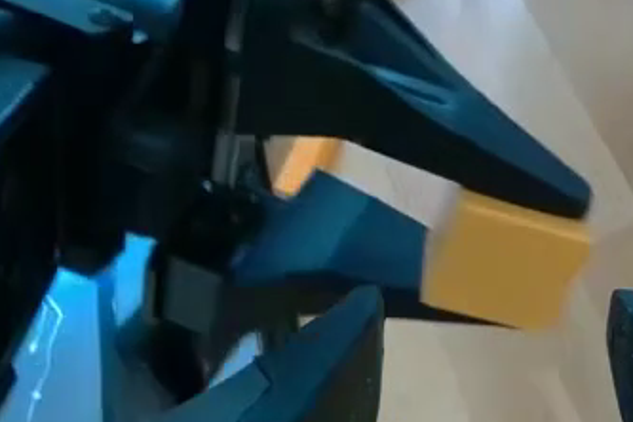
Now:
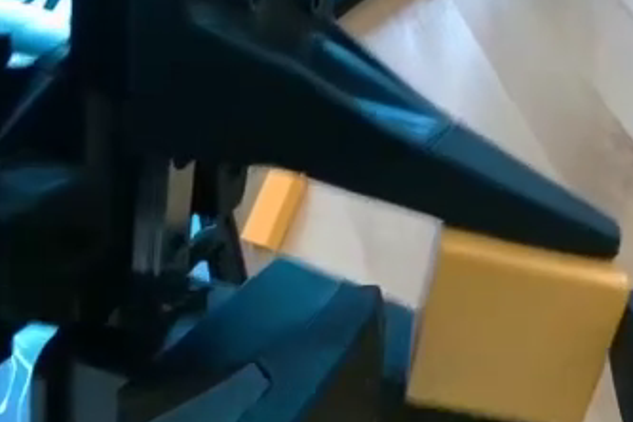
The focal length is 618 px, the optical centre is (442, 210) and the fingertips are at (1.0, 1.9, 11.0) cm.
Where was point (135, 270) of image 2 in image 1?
[214, 184]
